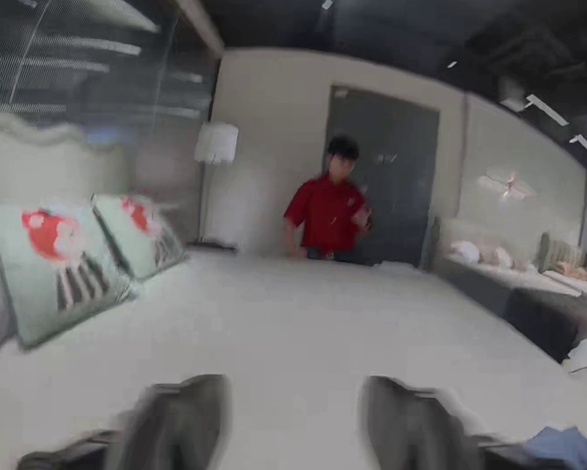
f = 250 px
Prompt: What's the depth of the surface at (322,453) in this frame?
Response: 0.264 meters.

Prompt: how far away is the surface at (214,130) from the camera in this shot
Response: 2.082 meters.

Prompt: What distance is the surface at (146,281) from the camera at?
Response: 0.852 meters.

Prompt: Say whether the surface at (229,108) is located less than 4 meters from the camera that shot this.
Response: Yes.

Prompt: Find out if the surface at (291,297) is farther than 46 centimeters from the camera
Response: Yes.

